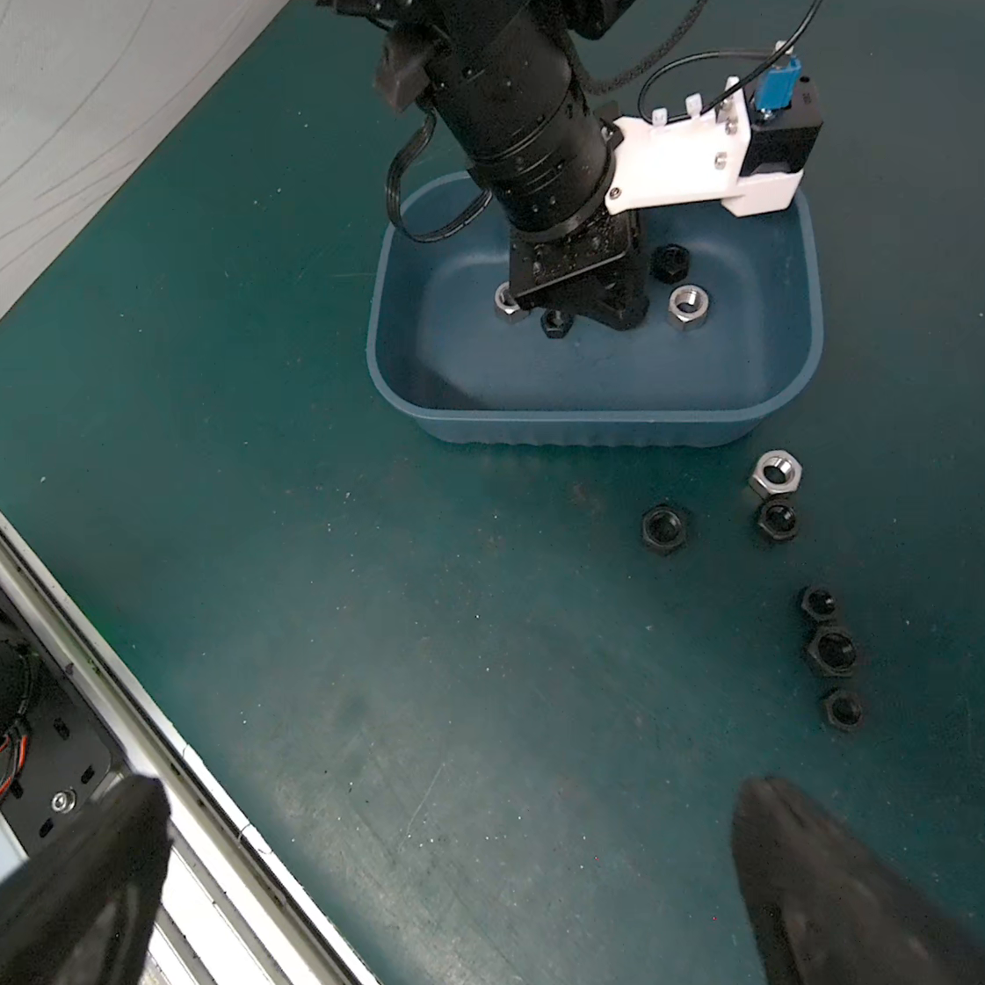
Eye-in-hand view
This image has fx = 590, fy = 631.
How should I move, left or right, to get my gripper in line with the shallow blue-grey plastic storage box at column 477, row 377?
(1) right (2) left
1
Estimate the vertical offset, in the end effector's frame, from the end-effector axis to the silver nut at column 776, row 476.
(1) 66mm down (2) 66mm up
1
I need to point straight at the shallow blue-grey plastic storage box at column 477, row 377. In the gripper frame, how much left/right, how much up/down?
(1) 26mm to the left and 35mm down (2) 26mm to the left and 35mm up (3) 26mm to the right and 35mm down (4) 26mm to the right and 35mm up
3
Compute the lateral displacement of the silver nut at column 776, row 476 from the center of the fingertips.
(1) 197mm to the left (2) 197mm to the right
2
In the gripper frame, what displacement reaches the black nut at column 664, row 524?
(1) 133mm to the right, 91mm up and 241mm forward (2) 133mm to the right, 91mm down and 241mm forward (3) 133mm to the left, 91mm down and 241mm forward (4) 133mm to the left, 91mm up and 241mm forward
2
